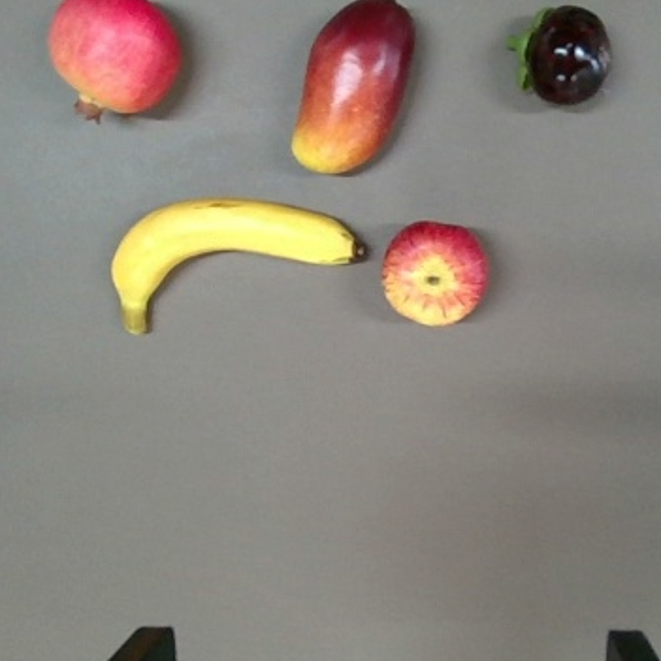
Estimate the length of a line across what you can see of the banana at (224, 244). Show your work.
True size ≈ 16.3 cm
Edge pixels: (113, 283), (318, 213)
Size in the image = √((318 - 113)² + (283 - 213)²) = 217 px
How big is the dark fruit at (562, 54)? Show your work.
True size ≈ 6.2 cm
Edge pixels: (548, 7), (576, 101)
Size in the image = √((576 - 548)² + (101 - 7)²) = 98 px
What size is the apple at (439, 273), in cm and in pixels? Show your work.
True size ≈ 7.2 cm
Edge pixels: (381, 273), (486, 273)
Size in the image = 486 - 381 = 105 px
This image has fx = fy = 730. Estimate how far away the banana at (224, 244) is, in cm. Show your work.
Distance from the camera = focal length × true size / size in the image = 730 × 16.3 / 217 = 54.8 cm
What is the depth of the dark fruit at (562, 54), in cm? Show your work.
Distance from the camera = focal length × true size / size in the image = 730 × 6.2 / 98 = 46.2 cm
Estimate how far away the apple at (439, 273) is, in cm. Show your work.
Distance from the camera = focal length × true size / size in the image = 730 × 7.2 / 105 = 50.1 cm
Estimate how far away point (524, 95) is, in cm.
52.6
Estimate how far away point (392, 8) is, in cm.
47.6
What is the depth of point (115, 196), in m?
0.548
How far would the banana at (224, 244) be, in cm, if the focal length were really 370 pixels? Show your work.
Distance from the camera = focal length × true size / size in the image = 370 × 16.3 / 217 = 27.8 cm
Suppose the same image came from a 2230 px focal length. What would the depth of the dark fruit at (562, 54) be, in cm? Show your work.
Distance from the camera = focal length × true size / size in the image = 2230 × 6.2 / 98 = 141.1 cm
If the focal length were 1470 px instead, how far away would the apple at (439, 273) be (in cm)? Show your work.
Distance from the camera = focal length × true size / size in the image = 1470 × 7.2 / 105 = 100.8 cm
